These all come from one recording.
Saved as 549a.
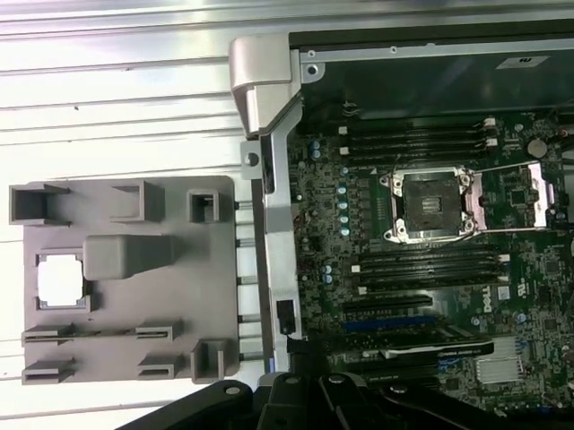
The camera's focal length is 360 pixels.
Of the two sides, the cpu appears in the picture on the left.
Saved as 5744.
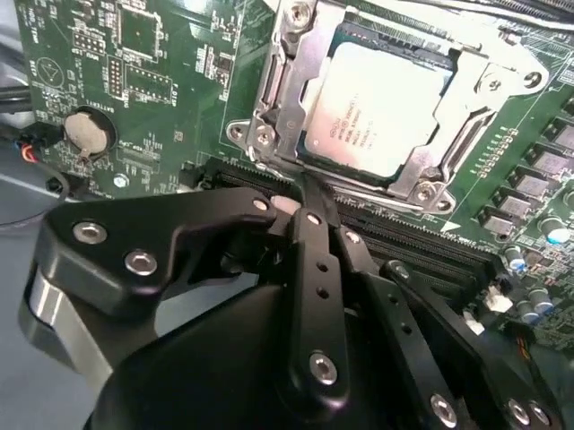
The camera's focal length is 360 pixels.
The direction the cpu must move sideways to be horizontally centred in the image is left.
